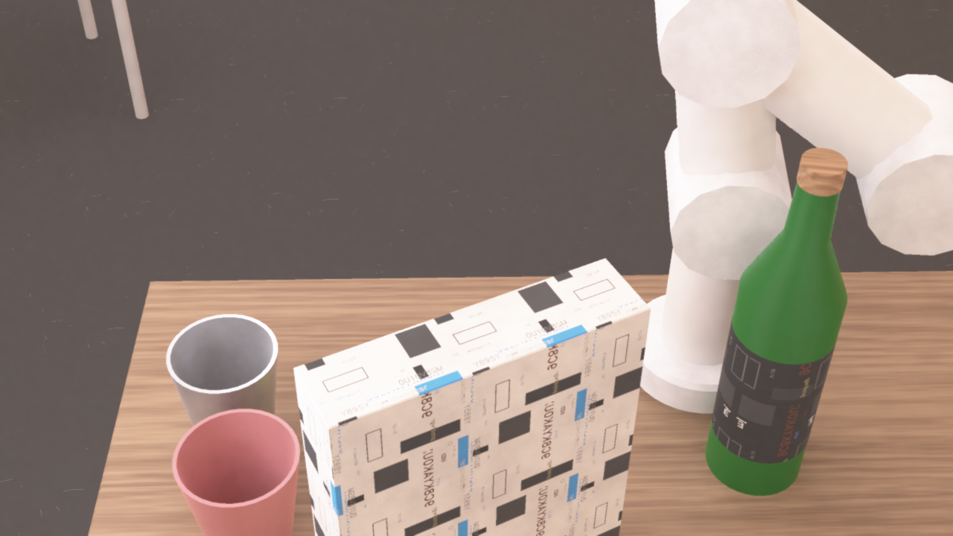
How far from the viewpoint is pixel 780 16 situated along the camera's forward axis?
0.802 m

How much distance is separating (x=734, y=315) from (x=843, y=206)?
5.720ft

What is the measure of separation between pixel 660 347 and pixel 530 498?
28.5 centimetres

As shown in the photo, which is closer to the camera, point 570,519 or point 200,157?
point 570,519

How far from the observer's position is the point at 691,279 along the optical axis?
3.240ft

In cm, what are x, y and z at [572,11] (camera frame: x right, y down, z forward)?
(23.9, -64.2, 311.8)

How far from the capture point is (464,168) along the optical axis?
2.633 meters

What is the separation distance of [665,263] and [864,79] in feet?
5.125

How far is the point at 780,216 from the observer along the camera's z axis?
0.911 m

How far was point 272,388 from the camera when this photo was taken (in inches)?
38.20

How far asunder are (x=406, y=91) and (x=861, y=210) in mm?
1032

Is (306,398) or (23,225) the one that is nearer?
(306,398)

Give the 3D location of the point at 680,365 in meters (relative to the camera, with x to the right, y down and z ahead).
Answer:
(0.171, 0.082, 1.041)

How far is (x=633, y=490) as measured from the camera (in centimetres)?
98.8

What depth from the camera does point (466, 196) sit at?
8.406 ft

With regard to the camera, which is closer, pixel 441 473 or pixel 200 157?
pixel 441 473

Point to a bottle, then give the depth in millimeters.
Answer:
[781,340], 871 millimeters

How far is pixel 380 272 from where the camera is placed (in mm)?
2387
